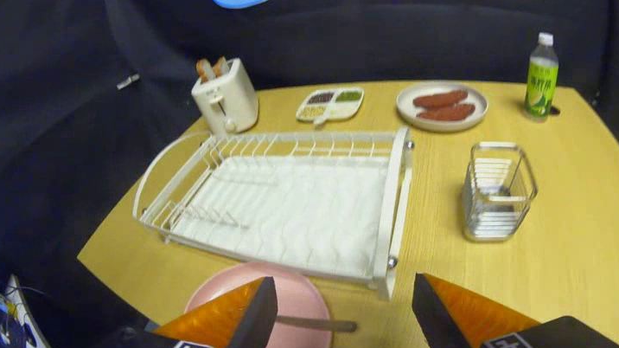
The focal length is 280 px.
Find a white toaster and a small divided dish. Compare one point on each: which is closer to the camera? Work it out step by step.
White toaster: at (225, 96), depth ≈ 59.8 cm
Small divided dish: at (331, 105), depth ≈ 68.1 cm
Compare the depths: 59.8 < 68.1
Closer: white toaster
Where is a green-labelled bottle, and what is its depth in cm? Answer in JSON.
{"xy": [543, 75], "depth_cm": 41.7}
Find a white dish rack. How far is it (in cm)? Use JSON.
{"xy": [286, 197], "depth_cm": 45.2}
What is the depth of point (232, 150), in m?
0.600
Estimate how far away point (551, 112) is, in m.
0.497
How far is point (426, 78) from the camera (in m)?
0.789
